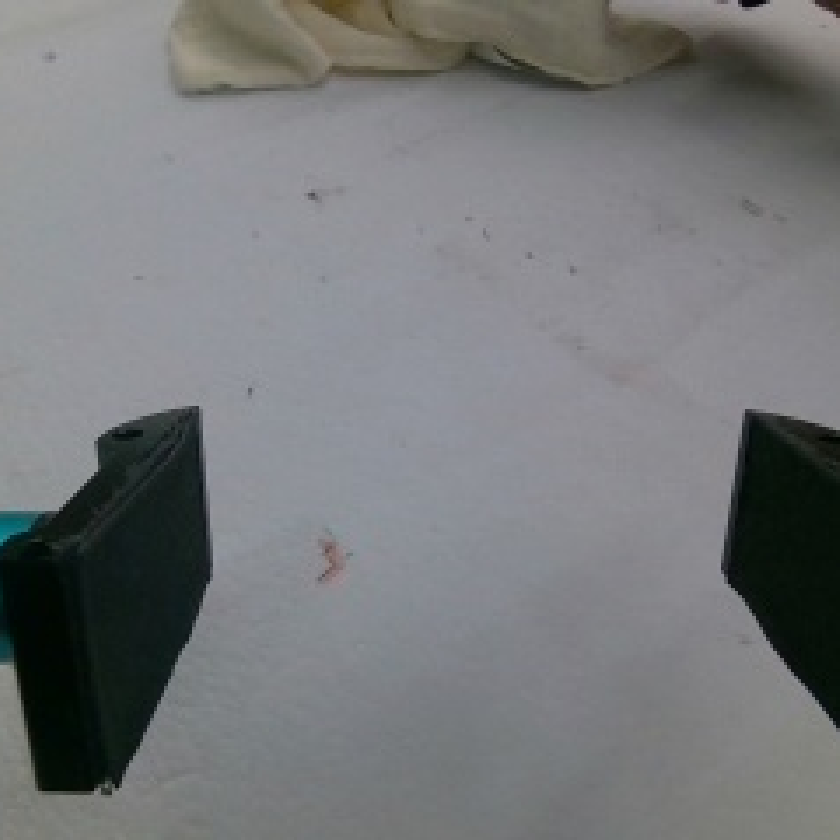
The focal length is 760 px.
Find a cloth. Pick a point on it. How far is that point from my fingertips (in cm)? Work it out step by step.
Where the fingertips would meet: pixel (460, 470), depth ≈ 11.4 cm
Cloth: pixel (243, 43), depth ≈ 30.5 cm
Forward = object depth − fingertip depth = 30.5 − 11.4 = 19.1 cm
Right of the fingertips ≈ -7.1 cm
Down from the fingertips ≈ -15.9 cm
Straight-line distance = √(forward² + right² + down²) = √(19.1² + (-7.1)² + (-15.9)²) = 25.8 cm
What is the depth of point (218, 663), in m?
0.151
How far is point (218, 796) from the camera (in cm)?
13.5
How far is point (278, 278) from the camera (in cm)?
22.7
